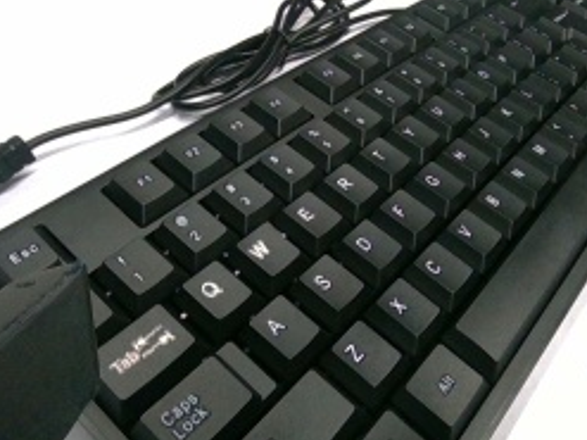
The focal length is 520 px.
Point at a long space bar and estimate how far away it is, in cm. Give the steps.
Position in the image: (490, 329)
Edges: (520, 238), (563, 272)
Apparent span = √((563 - 520)² + (272 - 238)²) = 55 px
Actual span ≈ 1.6 cm
Distance from the camera = focal length · actual span / apparent span = 520 · 1.6 / 55 = 15.1 cm
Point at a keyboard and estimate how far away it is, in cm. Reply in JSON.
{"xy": [338, 250], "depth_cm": 15.0}
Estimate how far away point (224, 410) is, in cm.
11.5
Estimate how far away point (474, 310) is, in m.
0.143
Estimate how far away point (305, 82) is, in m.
0.198
